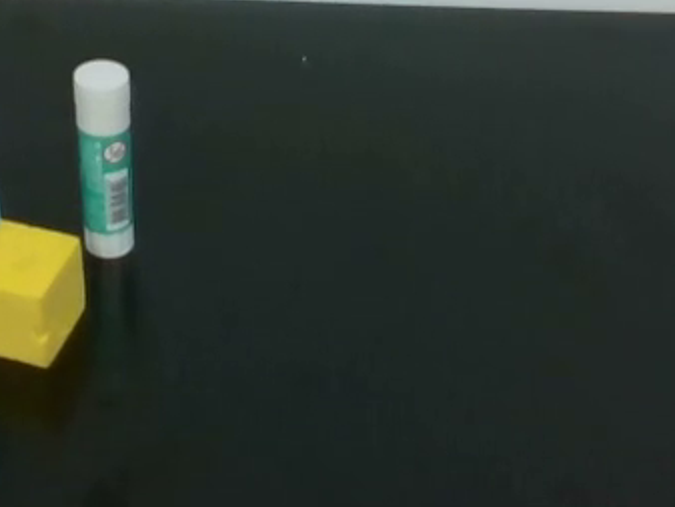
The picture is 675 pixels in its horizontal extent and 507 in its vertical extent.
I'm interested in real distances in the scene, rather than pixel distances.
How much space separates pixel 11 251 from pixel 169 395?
6.7 cm

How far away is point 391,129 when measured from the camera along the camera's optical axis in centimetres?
49.0

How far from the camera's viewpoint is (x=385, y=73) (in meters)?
0.52

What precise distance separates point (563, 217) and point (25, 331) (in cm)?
20.4

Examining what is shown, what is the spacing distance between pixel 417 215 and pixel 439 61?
10.7 centimetres

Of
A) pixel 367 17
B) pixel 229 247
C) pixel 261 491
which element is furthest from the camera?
pixel 367 17

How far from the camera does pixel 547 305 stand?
42.2 cm

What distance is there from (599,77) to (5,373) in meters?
0.29

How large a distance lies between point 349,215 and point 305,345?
6.9cm

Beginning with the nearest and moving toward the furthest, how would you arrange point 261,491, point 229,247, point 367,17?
point 261,491 → point 229,247 → point 367,17

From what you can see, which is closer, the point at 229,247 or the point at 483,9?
the point at 229,247

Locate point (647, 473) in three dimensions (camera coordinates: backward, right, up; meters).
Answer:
(-0.372, 0.093, -0.066)

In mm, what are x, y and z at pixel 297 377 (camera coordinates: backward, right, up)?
(-386, -13, -40)

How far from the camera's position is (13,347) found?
1.237 feet

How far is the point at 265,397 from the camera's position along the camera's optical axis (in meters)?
0.38

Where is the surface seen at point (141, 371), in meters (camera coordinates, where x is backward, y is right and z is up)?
(-0.382, -0.062, -0.038)

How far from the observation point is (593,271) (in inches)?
17.18

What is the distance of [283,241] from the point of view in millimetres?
434

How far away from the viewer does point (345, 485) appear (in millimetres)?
358

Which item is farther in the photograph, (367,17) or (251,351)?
(367,17)

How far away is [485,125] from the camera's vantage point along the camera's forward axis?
497 millimetres

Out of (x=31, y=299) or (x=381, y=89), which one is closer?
(x=31, y=299)

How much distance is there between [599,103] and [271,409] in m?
0.22
